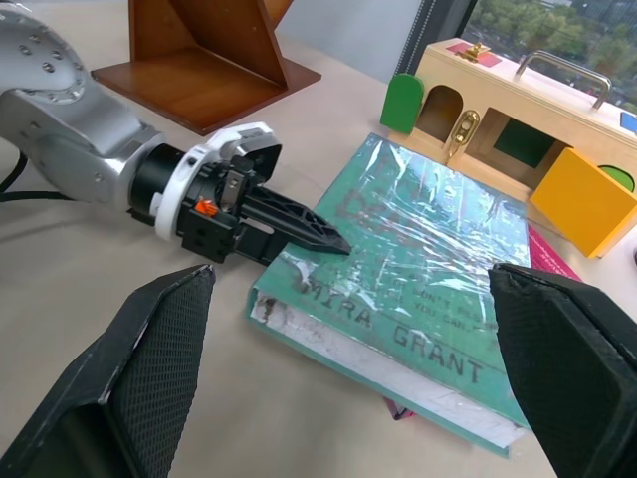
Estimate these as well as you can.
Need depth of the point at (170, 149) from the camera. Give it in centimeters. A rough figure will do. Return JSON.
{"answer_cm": 24}
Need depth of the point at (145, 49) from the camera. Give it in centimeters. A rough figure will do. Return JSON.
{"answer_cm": 47}
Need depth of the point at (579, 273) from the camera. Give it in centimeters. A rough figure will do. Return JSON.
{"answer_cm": 39}
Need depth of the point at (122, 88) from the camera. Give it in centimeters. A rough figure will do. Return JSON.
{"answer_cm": 41}
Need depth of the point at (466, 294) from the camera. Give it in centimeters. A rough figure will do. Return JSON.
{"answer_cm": 24}
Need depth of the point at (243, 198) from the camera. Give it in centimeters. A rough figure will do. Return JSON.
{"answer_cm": 23}
